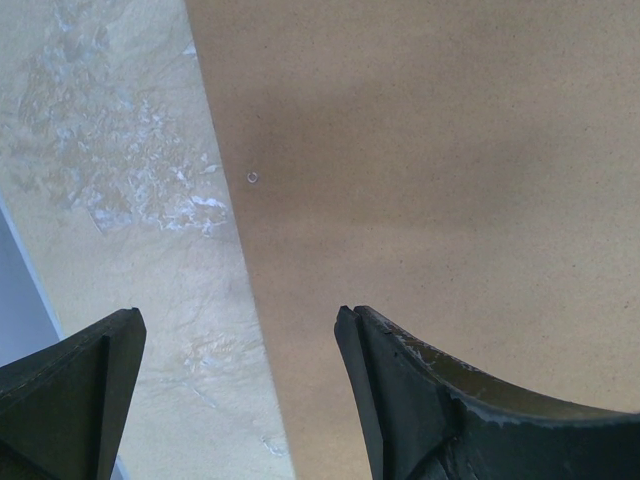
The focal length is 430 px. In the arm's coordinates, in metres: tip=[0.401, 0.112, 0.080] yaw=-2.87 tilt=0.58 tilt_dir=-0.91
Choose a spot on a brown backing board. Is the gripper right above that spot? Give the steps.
Brown backing board: at (453, 130)
Spot straight below the gripper: (282, 259)
Gap right in the picture: about 0.070 m
Gap up in the picture: about 0.060 m
Picture right, in the arm's axes = (cos(yaw), sin(yaw)) = (cos(-2.87), sin(-2.87)) = (-0.963, -0.268)
Picture up, in the arm's axes = (-sin(yaw), cos(yaw)) = (0.268, -0.963)
Move = gap right * picture right + gap up * picture up = 0.070 * (-0.963, -0.268) + 0.060 * (0.268, -0.963) = (-0.051, -0.077) m
Target = tip + move = (0.401, 0.112) + (-0.051, -0.077) = (0.350, 0.035) m
Length of the move = sqrt((-0.051)^2 + (-0.077)^2) = 0.092 m
Lined up (within 0.02 m)? 0.092 >= 0.02, so no
